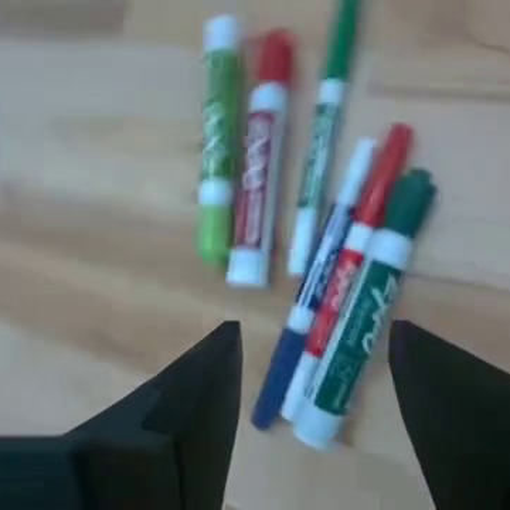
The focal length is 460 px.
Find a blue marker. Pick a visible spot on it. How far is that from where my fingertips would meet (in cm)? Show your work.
Where the fingertips would meet: at (317, 336), depth: about 10.9 cm
Blue marker: at (291, 344), depth: about 20.3 cm
Ahead = object depth - fingertip depth = 20.3 - 10.9 = 9.4 cm
Right of the fingertips: about -0.2 cm
Down from the fingertips: about 2.0 cm
Distance = sqrt(ahead^2 + right^2 + down^2) = sqrt(9.4^2 + (-0.2)^2 + 2.0^2) = 9.6 cm
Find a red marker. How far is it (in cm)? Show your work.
Position in the image: (391, 160)
Opposite edges: (286, 417), (405, 125)
Size in the image = sqrt((405 - 286)^2 + (417 - 125)^2) = 315 px
Actual size: about 13.7 cm
Depth = focal length * actual size / size in the image = 460 * 13.7 / 315 = 20.0 cm
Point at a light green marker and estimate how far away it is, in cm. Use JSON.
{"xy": [221, 27], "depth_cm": 22.4}
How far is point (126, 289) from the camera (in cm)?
24.5
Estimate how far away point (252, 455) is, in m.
0.21
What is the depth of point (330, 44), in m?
0.21
